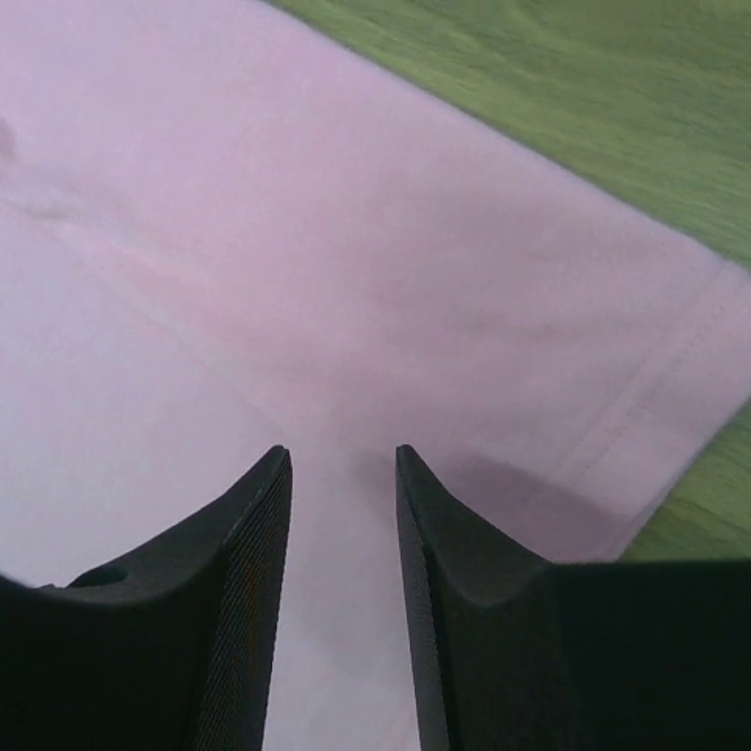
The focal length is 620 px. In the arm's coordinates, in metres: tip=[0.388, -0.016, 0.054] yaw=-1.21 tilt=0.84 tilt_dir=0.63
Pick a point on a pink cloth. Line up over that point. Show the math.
Pink cloth: pixel (174, 238)
Spot straight below the gripper: (381, 436)
Gap right in the picture ≈ -0.068 m
Gap up in the picture ≈ 0.062 m
Picture right, in the arm's axes = (cos(yaw), sin(yaw)) = (cos(-1.21), sin(-1.21)) = (0.353, -0.936)
Picture up, in the arm's axes = (-sin(yaw), cos(yaw)) = (0.936, 0.353)
Move = gap right × picture right + gap up × picture up = -0.068 × (0.353, -0.936) + 0.062 × (0.936, 0.353) = (0.034, 0.086) m
Goal = tip + move = (0.388, -0.016) + (0.034, 0.086) = (0.422, 0.070) m
Distance to move = √(0.034² + 0.086²) = 0.092 m
Lined up already (within 0.02 m)? 0.092 ≥ 0.02, so no
